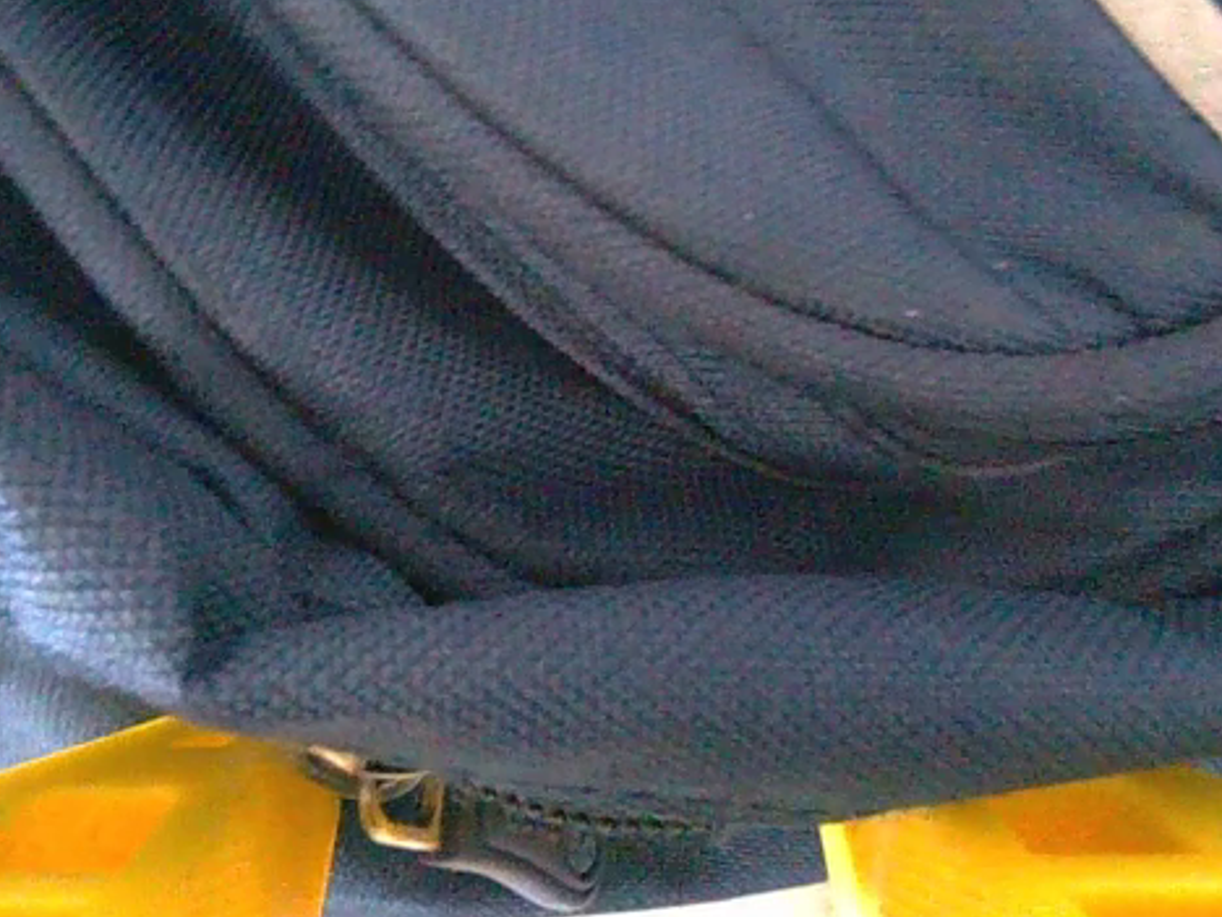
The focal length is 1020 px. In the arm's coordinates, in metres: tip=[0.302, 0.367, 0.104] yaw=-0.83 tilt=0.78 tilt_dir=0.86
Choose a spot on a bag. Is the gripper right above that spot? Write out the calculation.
Bag: at (635, 286)
Spot straight below the gripper: (579, 726)
Gap right in the image ≈ 0.009 m
Gap up in the image ≈ 0.032 m
Image right, in the arm's axes = (cos(yaw), sin(yaw)) = (cos(-0.83), sin(-0.83)) = (0.675, -0.738)
Image up, in the arm's axes = (-sin(yaw), cos(yaw)) = (0.738, 0.675)
Move = gap right · image right + gap up · image up = 0.009 · (0.675, -0.738) + 0.032 · (0.738, 0.675) = (0.030, 0.015) m
Target = tip + move = (0.302, 0.367) + (0.030, 0.015) = (0.332, 0.382) m
Length of the move = √(0.030² + 0.015²) = 0.034 m
Lined up (within 0.02 m)? 0.034 ≥ 0.02, so no
